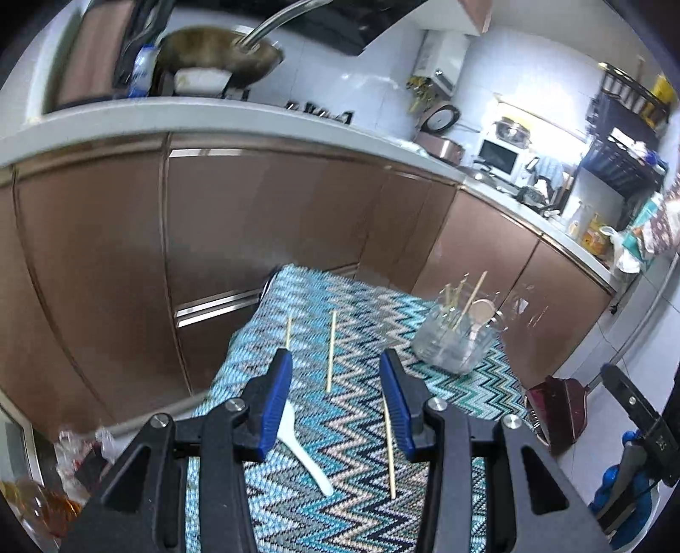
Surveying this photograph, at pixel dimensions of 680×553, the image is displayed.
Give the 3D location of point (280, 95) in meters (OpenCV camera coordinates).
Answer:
(-0.221, -0.750, 0.807)

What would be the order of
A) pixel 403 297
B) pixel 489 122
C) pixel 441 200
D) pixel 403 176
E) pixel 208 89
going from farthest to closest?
1. pixel 489 122
2. pixel 441 200
3. pixel 403 176
4. pixel 403 297
5. pixel 208 89

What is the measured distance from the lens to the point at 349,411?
1.142 ft

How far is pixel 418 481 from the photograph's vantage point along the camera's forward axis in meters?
0.269

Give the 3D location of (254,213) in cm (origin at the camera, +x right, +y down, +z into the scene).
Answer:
(-15.3, -13.6, 45.7)

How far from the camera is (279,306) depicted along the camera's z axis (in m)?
0.493

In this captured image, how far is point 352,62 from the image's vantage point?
2.881ft

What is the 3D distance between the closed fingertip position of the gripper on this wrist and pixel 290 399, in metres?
0.254

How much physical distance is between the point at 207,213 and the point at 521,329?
4.186 ft

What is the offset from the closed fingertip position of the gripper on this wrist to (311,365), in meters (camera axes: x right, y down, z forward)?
(-0.040, 0.091, 0.271)

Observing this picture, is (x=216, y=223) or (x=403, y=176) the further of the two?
(x=403, y=176)

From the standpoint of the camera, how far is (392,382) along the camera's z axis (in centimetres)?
9.5

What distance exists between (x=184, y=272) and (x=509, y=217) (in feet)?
3.877

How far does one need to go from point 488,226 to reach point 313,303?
0.923 metres

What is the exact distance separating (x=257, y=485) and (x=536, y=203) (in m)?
1.722

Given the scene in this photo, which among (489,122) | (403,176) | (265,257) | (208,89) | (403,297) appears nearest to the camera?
(208,89)

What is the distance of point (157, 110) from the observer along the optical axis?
22.0cm

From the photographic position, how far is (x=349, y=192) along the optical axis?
23.62 inches

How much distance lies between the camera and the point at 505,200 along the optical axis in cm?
92.0

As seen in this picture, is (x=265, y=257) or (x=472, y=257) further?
(x=472, y=257)

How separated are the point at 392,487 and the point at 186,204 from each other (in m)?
0.503

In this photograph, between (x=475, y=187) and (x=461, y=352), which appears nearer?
(x=461, y=352)

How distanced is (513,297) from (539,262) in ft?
0.675

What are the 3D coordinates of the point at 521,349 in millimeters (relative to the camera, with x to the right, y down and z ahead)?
(887, 302, 1000)

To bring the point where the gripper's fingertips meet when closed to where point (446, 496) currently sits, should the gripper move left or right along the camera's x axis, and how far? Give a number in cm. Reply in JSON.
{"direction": "right", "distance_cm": 2.6}

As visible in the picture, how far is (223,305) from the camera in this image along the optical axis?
1.726 ft

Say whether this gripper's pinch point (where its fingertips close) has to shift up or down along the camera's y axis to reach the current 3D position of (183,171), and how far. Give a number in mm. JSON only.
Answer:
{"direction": "up", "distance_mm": 205}
